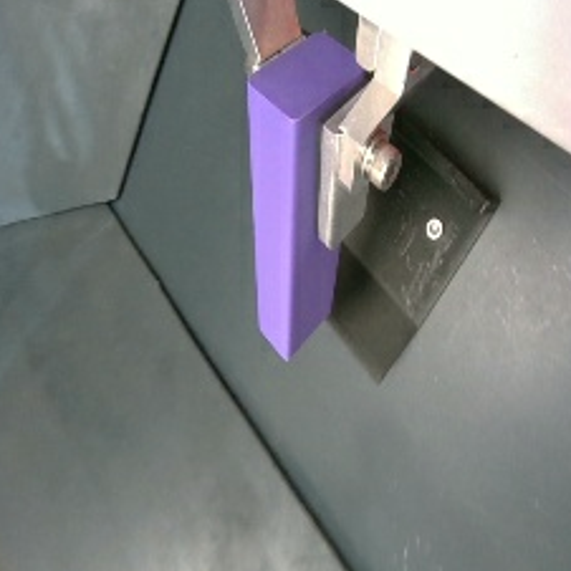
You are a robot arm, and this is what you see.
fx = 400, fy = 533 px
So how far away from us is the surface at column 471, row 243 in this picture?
Around 23.7 centimeters
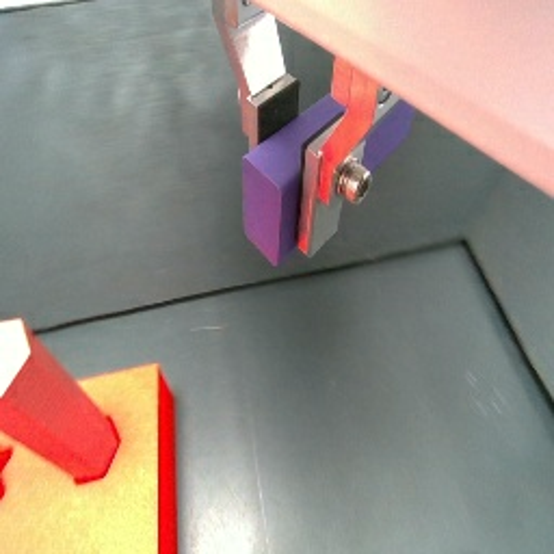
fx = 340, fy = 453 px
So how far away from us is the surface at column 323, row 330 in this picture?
Around 32.2 centimeters
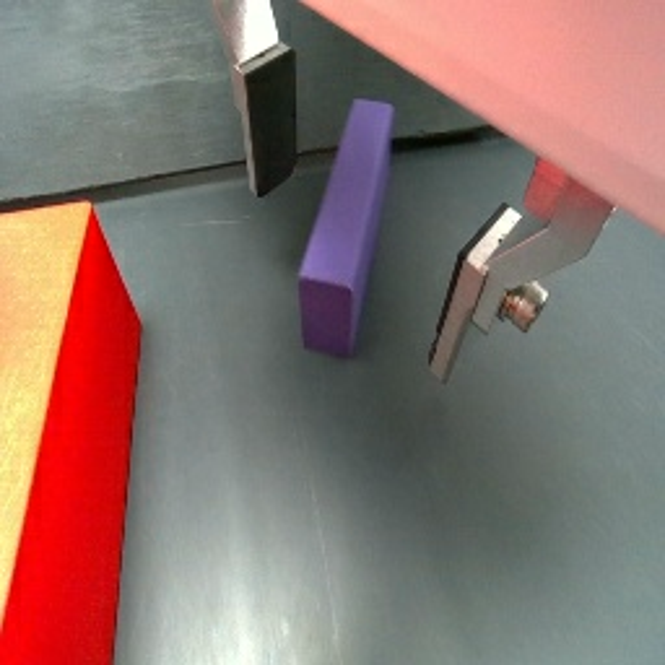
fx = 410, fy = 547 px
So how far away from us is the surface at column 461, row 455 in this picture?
Around 14.6 centimeters
